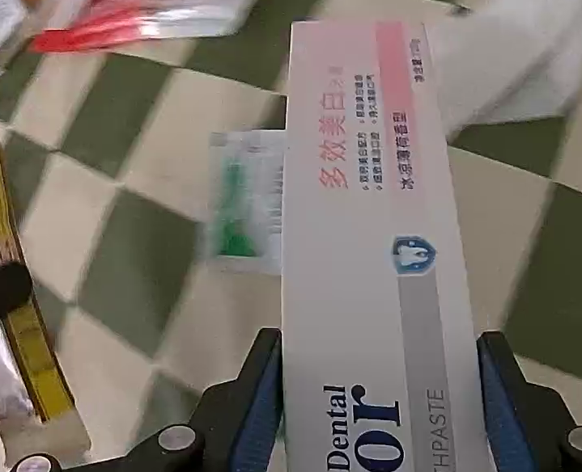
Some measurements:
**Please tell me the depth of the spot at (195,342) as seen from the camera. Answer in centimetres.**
24.1 cm.

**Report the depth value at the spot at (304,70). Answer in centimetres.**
15.5 cm.

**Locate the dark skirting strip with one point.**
The camera can't see the dark skirting strip from here.

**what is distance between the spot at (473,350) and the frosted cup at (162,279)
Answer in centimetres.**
I can't see the frosted cup here.

